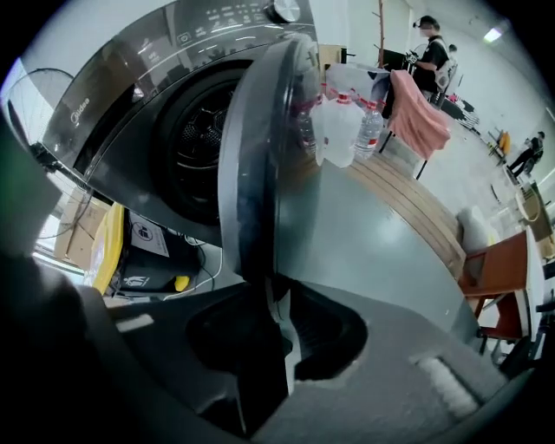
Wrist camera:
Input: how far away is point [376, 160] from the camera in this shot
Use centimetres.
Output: 93.8 centimetres.
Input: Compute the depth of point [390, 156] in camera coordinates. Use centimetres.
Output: 111.5 centimetres.
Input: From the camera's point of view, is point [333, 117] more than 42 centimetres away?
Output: Yes.
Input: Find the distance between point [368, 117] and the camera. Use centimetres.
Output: 71.0 centimetres.
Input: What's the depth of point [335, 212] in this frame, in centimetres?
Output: 69.9 centimetres.
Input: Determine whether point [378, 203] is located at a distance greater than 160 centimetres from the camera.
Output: No.
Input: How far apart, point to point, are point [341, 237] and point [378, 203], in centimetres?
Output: 35.8 centimetres.
